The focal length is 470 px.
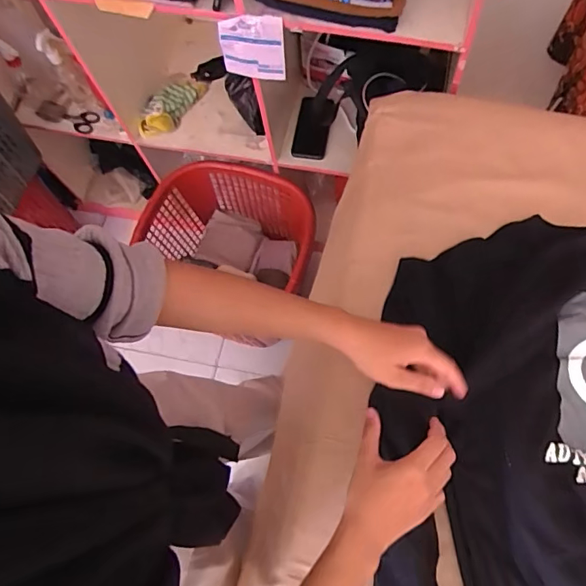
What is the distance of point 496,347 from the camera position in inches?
20.81

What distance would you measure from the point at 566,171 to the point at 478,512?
462 millimetres

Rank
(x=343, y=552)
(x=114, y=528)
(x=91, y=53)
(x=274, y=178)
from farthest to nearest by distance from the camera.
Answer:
(x=91, y=53) > (x=274, y=178) > (x=343, y=552) > (x=114, y=528)

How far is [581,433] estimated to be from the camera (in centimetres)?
52.4

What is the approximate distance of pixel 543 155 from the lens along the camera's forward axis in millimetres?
648

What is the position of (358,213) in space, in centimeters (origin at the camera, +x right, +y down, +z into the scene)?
(9.6, -11.6, 68.0)

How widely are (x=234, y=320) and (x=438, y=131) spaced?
0.44 meters

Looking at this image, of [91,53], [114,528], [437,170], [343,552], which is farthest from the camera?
[91,53]

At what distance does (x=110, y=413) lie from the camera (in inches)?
11.05

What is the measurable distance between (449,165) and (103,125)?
90.5 cm

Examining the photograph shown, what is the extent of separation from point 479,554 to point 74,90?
1.28 meters

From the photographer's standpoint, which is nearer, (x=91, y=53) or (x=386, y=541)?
(x=386, y=541)

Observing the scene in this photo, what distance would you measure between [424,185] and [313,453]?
389 mm

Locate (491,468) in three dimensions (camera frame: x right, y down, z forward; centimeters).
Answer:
(22.3, 19.7, 52.0)

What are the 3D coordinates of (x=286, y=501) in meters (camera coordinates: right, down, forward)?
(-0.007, 0.255, 0.579)

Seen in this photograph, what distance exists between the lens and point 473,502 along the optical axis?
520 millimetres

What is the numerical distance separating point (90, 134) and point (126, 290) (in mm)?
953

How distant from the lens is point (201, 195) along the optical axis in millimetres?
1245

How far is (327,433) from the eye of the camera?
1.905 ft

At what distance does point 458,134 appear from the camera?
669mm

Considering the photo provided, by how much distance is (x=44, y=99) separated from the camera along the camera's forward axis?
1228mm

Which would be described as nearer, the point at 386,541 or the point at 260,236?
the point at 386,541

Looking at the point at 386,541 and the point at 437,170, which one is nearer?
the point at 386,541
